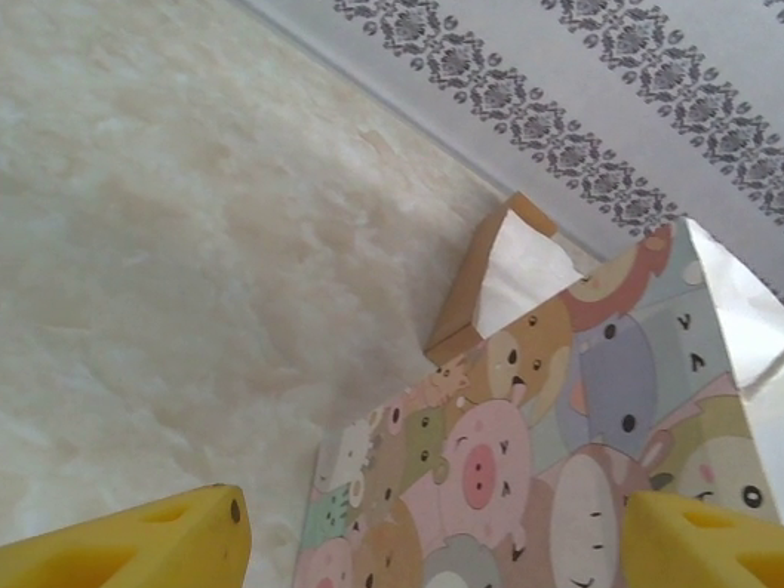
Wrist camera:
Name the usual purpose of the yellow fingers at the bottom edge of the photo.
Gripping and holding objects.

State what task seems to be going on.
The gripper seems to be approaching the item with the cartoon animal print, perhaps to grasp it, though the exact task isn't clear.

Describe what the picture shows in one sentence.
Two yellow gripper fingers reach over a pale marbled surface toward an item covered in cartoon animals, with a brown box holding something white behind it and a patterned wall at the back.

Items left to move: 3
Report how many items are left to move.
There are 3 items left to move.

Which way is the point at x=560, y=462 from the fingertips, left or right, and how far (cm)? Digits only. Positive means left.
-4.3

